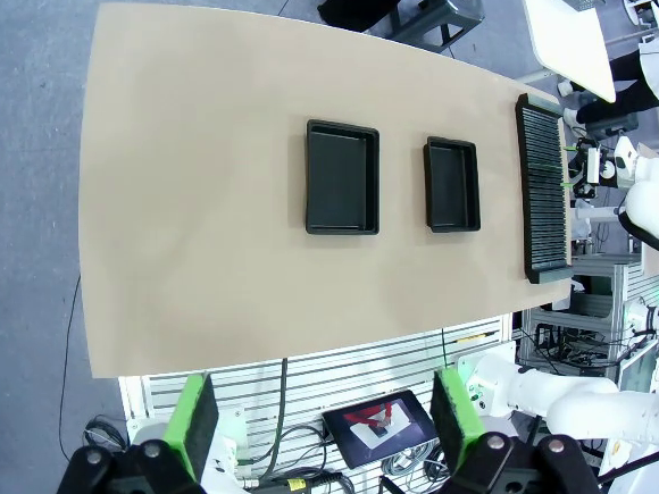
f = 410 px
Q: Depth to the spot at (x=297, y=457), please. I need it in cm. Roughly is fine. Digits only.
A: 83
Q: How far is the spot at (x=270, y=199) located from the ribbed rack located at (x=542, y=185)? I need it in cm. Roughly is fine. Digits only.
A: 72
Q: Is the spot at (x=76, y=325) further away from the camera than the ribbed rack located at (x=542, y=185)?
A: Yep
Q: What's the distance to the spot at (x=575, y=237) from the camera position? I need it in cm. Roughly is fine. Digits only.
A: 227
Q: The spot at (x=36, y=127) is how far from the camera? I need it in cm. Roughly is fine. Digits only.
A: 114
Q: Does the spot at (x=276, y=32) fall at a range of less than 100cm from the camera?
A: Yep
